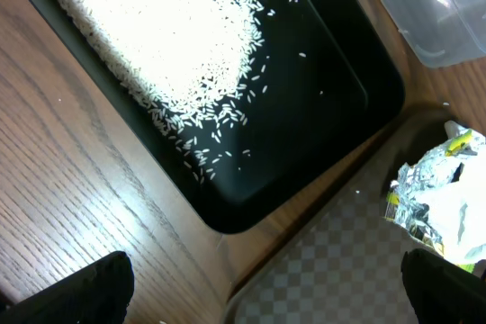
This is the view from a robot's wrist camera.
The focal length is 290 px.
how much left or right till im lined up with the black tray at x=332, y=99
Approximately 5.9 cm to the right.
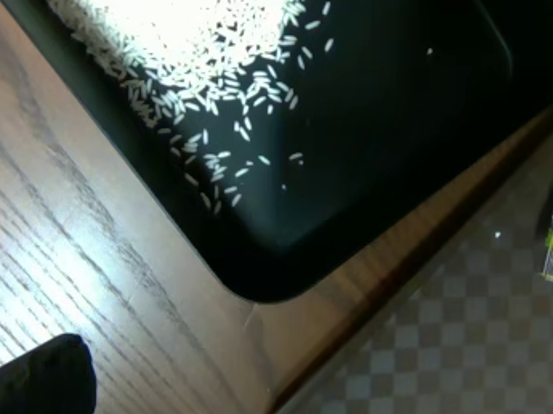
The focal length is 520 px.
how much left or right till im lined up with the black tray at x=407, y=111
Approximately 3.8 cm to the right.
